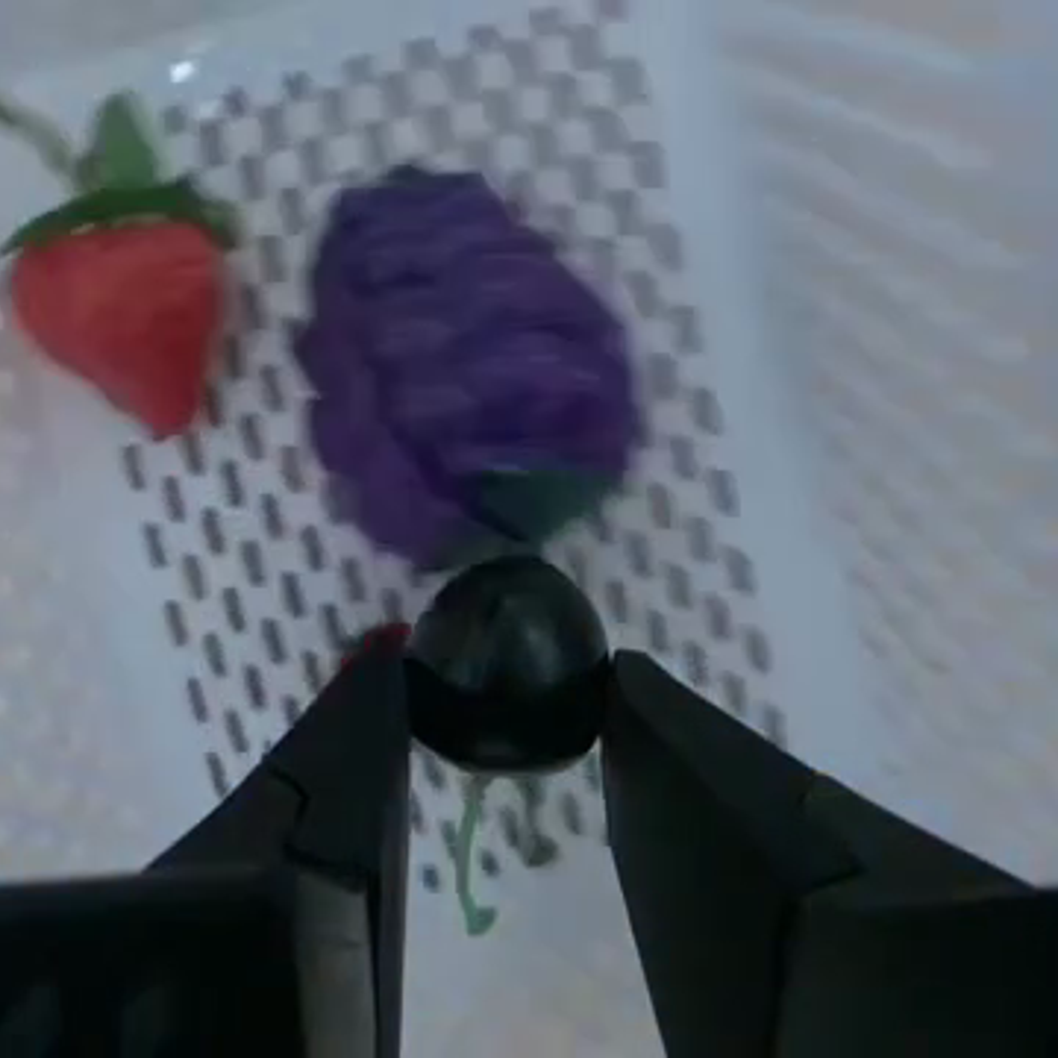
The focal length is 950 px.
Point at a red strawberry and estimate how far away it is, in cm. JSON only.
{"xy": [119, 265], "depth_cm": 13.5}
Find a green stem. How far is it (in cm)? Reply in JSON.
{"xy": [477, 915], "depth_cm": 16.2}
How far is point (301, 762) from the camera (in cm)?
7.6
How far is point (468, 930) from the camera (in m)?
0.162
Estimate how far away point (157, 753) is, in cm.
16.3
